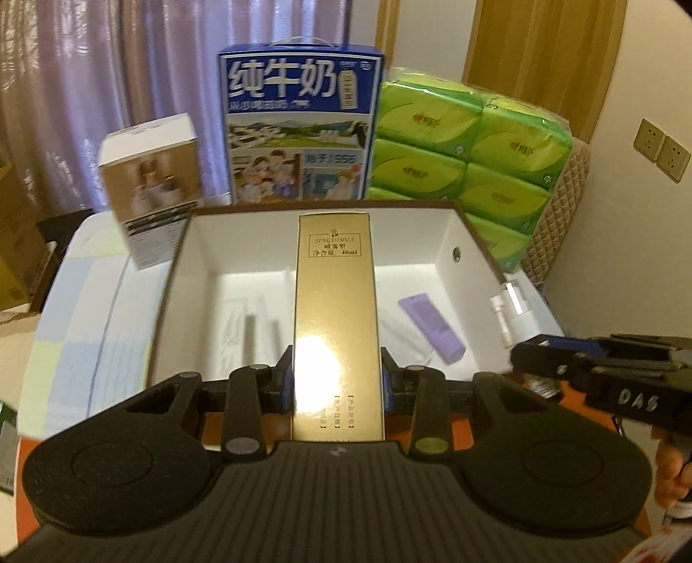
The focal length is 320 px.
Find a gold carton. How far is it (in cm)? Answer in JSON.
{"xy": [337, 370], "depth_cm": 11.7}
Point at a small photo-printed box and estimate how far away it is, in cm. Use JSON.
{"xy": [147, 163], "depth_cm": 33.3}
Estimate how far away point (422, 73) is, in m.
0.363
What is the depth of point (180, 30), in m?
0.851
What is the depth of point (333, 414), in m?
0.109
